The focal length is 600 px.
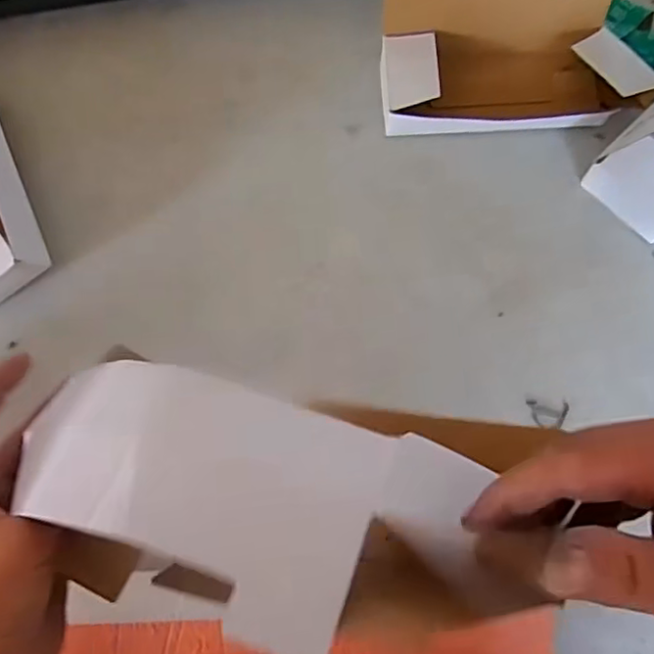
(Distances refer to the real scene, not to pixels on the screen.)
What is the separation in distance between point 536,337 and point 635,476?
0.367m

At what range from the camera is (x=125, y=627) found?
0.477 metres

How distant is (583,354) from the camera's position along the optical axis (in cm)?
55.2

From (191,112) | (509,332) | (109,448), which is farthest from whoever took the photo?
(191,112)

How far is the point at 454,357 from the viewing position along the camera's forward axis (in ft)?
1.733

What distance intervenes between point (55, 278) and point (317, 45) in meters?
0.355

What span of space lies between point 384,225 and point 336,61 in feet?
0.633

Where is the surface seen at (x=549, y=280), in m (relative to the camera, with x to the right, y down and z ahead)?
(0.217, -0.046, 0.569)

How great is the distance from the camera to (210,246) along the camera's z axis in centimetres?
57.1

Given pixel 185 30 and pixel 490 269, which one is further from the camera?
pixel 185 30

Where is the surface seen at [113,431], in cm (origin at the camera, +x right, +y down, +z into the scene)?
(-10.0, 4.8, 28.5)

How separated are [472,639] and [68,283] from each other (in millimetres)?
459

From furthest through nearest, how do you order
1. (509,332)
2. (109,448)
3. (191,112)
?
(191,112), (509,332), (109,448)

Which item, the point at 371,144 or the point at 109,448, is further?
the point at 371,144

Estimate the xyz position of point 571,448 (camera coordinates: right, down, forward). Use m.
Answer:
(0.089, 0.044, 0.214)

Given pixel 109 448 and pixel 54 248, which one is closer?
pixel 109 448

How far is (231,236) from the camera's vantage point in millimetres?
575

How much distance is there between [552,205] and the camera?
1.903 ft

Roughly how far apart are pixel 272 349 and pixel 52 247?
9.01 inches

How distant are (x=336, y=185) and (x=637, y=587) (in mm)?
469

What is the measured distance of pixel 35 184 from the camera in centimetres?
57.2

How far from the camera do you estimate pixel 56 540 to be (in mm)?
277

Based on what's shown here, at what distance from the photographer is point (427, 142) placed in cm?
57.9
